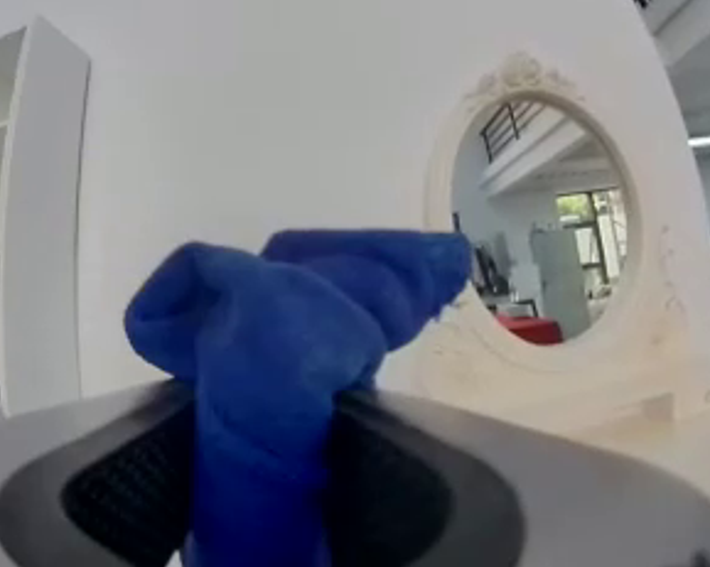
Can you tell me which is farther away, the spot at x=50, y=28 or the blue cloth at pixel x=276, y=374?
spot at x=50, y=28

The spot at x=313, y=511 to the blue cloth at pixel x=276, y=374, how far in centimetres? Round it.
4

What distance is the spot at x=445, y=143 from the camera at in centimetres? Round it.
78

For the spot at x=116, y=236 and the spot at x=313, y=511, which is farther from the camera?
spot at x=116, y=236

